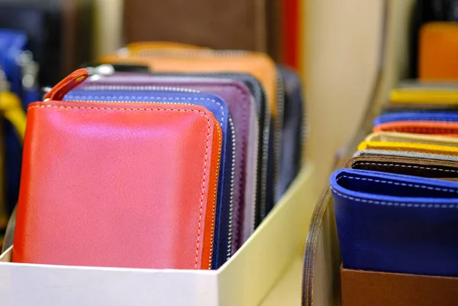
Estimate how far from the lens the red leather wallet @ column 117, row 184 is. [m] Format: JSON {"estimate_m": 0.56}
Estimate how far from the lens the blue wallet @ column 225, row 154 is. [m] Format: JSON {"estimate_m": 0.57}
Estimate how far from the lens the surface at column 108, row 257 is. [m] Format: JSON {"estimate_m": 0.56}
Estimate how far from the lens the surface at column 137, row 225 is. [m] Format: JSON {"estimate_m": 0.55}
